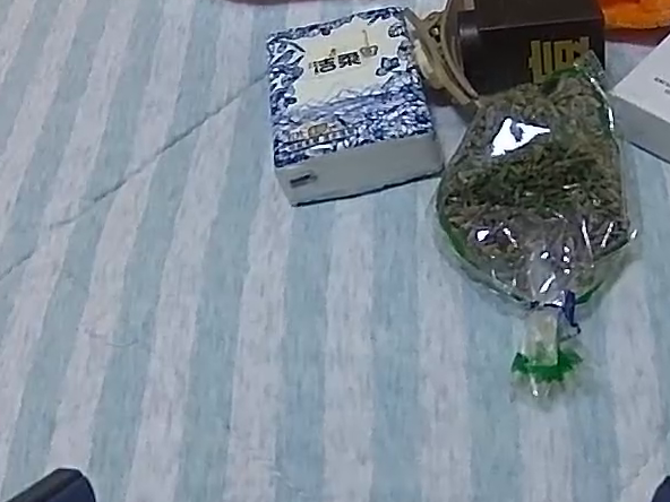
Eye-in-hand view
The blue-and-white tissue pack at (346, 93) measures 5 cm across.
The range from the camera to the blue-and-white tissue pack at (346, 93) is 25 cm.
